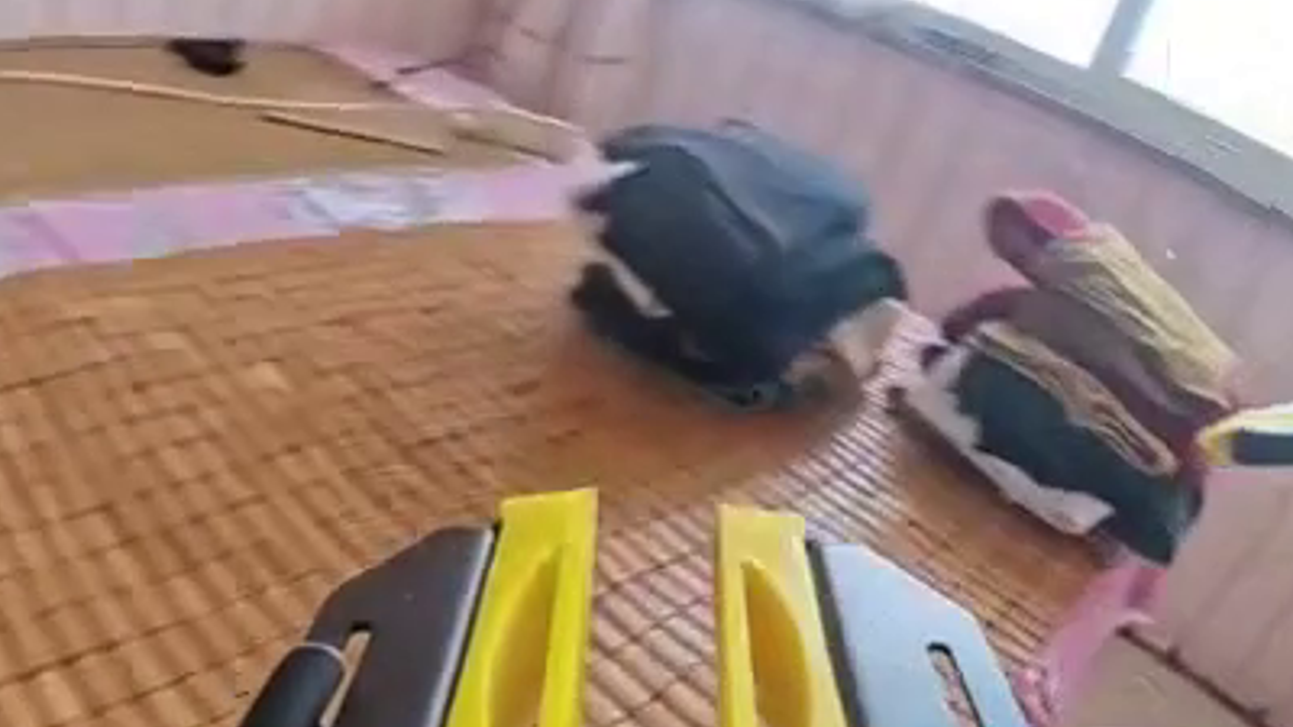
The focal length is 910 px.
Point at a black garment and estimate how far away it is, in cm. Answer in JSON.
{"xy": [751, 256], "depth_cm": 76.5}
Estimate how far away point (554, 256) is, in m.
1.105
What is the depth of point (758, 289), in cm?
78.1
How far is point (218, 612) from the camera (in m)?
0.495
